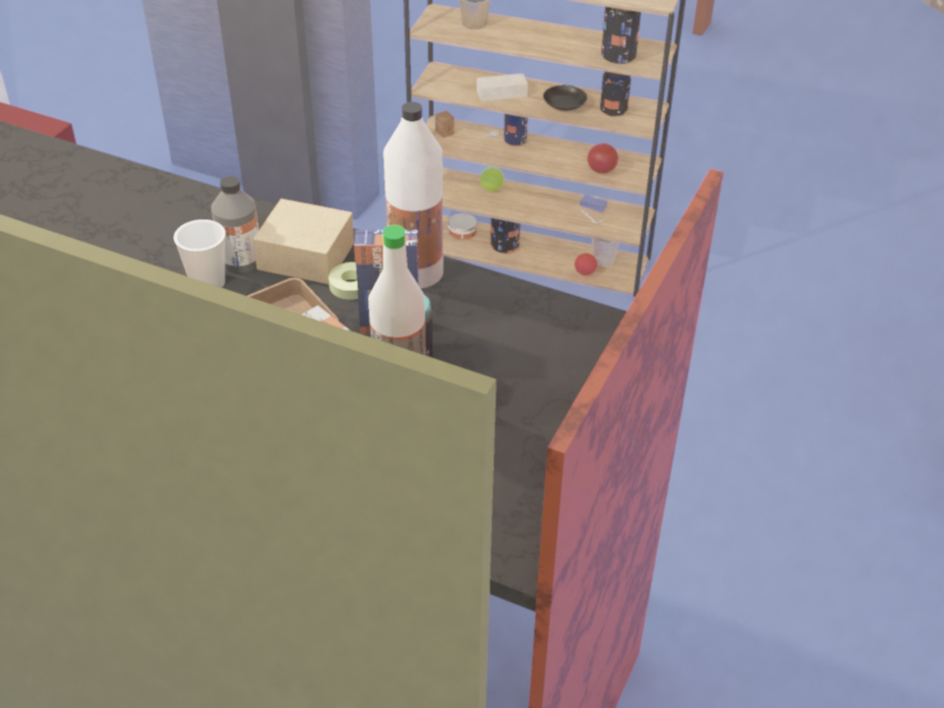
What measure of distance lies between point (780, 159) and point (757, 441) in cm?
122.1

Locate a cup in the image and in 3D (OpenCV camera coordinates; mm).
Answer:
(203, 251), at (-416, -159, 1945)

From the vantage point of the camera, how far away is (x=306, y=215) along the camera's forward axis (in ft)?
6.771

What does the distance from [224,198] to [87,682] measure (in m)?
0.755

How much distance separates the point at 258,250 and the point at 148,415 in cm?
78.3

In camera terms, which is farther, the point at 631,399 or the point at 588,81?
the point at 588,81

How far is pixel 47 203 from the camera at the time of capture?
86.21 inches

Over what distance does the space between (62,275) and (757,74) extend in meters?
3.472

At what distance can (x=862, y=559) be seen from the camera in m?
2.762

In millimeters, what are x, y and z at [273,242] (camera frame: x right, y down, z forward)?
(-317, -178, 2011)

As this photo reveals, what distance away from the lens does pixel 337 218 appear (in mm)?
2059

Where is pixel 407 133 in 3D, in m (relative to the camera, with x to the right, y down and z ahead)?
(-0.095, -0.326, 1.859)

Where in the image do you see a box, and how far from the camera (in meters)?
[304, 241], 2.014 meters

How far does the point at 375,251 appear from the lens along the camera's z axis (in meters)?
1.837

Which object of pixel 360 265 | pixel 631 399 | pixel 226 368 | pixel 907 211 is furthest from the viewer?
pixel 907 211

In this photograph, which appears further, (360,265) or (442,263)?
(442,263)

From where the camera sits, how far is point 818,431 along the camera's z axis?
3.045 m

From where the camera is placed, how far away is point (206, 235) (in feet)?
6.600

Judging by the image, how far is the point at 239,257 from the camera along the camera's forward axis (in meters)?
2.032
